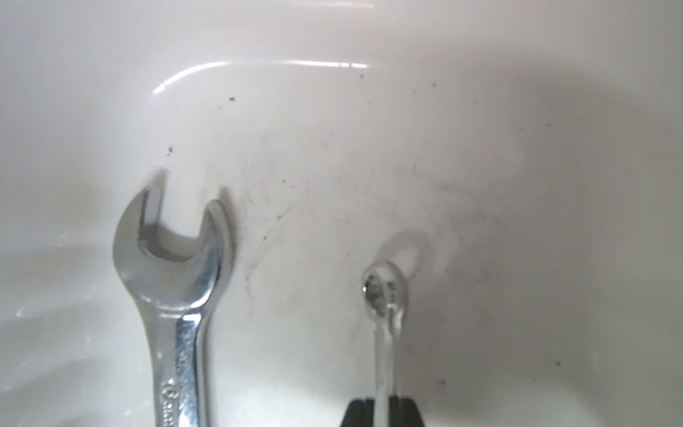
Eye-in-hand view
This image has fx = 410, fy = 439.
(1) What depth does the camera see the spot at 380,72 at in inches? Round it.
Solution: I'd estimate 4 inches.
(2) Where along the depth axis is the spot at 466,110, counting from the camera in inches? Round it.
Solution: That's 4 inches.
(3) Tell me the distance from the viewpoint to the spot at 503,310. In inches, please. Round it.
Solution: Depth: 4 inches.
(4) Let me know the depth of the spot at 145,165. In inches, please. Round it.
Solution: About 5 inches from the camera.
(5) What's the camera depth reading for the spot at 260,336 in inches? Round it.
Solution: Maybe 5 inches.
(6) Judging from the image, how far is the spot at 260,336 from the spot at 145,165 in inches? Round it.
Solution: They're about 2 inches apart.
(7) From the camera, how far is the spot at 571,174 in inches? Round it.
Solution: Maybe 4 inches.
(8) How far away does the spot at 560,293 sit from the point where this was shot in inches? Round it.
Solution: I'd say 4 inches.
